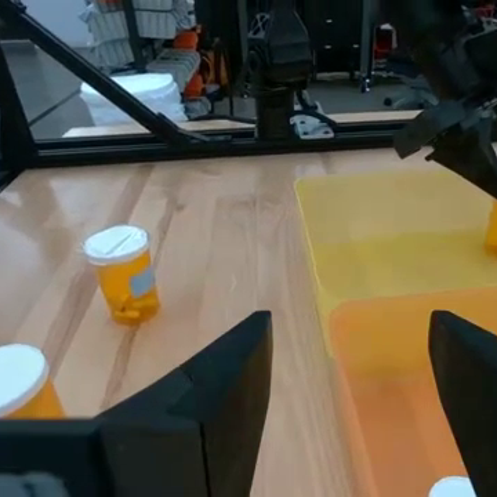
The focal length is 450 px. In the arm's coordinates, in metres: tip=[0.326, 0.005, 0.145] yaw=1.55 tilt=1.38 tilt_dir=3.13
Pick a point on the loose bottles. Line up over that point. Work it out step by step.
Loose bottles: at (123, 272)
Going straight down, the gripper lands: below the picture
Offset right in the picture: about -0.148 m
Offset up in the picture: about 0.184 m
Picture right, in the arm's axes = (cos(yaw), sin(yaw)) = (cos(1.55), sin(1.55)) = (0.021, 1.000)
Picture up, in the arm's axes = (-sin(yaw), cos(yaw)) = (-1.000, 0.021)
Move = offset right * picture right + offset up * picture up = -0.148 * (0.021, 1.000) + 0.184 * (-1.000, 0.021) = (-0.187, -0.144) m
Goal = tip + move = (0.326, 0.005) + (-0.187, -0.144) = (0.139, -0.139) m
Length of the move = sqrt((-0.187)^2 + (-0.144)^2) = 0.236 m
Lined up to begin with (within 0.02 m)? 0.236 >= 0.02, so no
